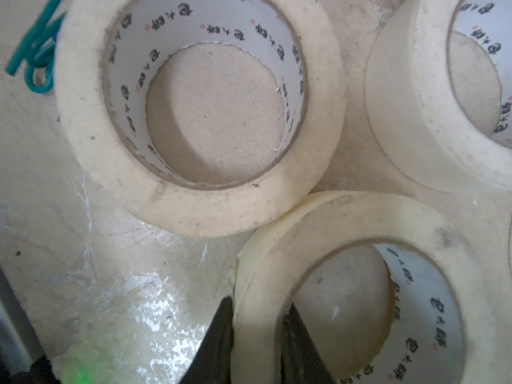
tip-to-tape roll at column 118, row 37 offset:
left: 0.055 m; up: 0.099 m; forward: 0.039 m
